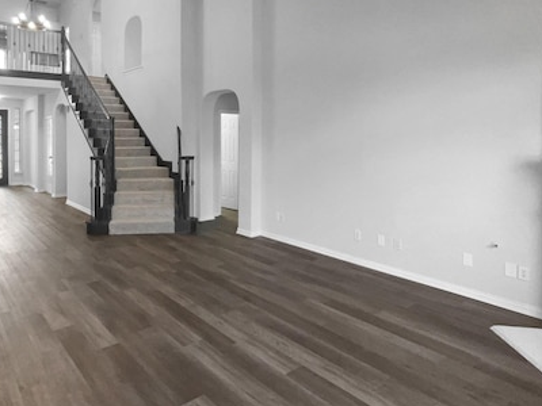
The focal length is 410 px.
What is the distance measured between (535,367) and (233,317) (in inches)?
83.0

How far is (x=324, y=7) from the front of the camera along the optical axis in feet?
17.3

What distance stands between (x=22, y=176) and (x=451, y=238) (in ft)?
45.2

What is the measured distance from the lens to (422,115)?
4.43 meters

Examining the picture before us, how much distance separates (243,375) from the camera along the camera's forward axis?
2.57 metres

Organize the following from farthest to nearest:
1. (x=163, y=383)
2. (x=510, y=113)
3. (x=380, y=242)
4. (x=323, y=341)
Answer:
(x=380, y=242)
(x=510, y=113)
(x=323, y=341)
(x=163, y=383)

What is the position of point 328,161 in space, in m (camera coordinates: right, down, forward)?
(0.71, -0.53, 5.37)

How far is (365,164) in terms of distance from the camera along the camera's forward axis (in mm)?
4976

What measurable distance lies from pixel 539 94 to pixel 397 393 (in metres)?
2.75

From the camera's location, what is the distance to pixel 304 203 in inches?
227

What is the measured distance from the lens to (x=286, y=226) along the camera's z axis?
606cm

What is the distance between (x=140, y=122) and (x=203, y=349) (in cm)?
677

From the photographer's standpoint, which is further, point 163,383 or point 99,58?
point 99,58

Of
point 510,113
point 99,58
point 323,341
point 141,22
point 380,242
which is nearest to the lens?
point 323,341

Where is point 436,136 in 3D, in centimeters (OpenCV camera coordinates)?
(163, -67, 432)

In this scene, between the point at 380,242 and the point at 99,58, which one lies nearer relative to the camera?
the point at 380,242

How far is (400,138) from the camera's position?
4628 mm

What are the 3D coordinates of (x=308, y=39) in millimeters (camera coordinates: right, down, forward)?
(463, -2151, 5500)

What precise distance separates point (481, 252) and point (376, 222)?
115 cm

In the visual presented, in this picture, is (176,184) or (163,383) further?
(176,184)

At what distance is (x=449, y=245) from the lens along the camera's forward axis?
4.29m

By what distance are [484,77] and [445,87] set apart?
0.36m

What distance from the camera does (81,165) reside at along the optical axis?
8189 millimetres
